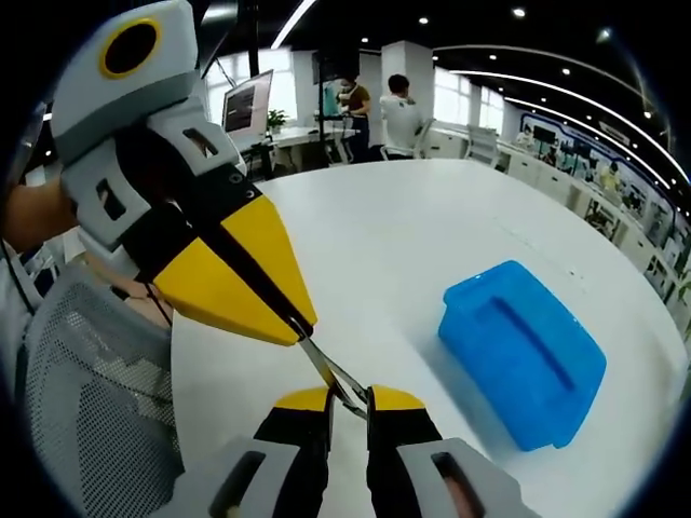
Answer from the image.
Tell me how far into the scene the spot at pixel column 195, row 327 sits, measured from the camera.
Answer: 8.3 inches.
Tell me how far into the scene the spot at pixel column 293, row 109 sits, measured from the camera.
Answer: 121.6 inches.
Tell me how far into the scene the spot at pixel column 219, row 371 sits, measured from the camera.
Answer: 6.8 inches.
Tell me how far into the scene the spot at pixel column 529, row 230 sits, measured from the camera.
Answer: 14.7 inches.
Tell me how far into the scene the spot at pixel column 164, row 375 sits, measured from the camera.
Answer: 6.7 inches.
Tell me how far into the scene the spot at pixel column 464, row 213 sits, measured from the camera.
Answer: 16.3 inches.
